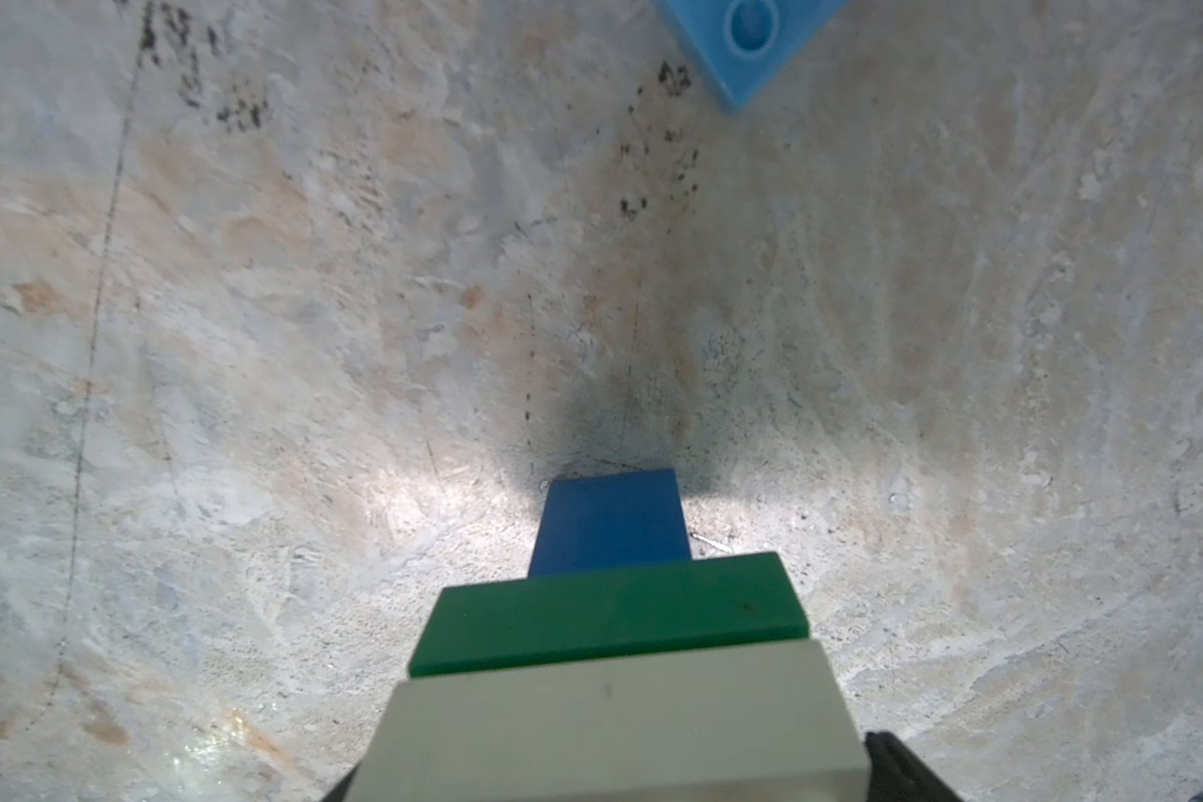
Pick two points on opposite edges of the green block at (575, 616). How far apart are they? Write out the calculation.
Physical size ≈ 6.1 cm
Opposite edges: (424, 632), (794, 594)
Size in pixels = √((794 − 424)² + (632 − 594)²) = 372 px
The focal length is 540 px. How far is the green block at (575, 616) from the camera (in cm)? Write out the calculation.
Distance from the camera = focal length × physical size ÷ size in pixels = 540 × 6.1 ÷ 372 = 8.9 cm
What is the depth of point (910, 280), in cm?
12.0
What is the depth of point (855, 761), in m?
0.06
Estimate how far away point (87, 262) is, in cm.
11.3
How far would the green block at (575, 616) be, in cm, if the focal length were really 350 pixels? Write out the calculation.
Distance from the camera = focal length × physical size ÷ size in pixels = 350 × 6.1 ÷ 372 = 5.7 cm
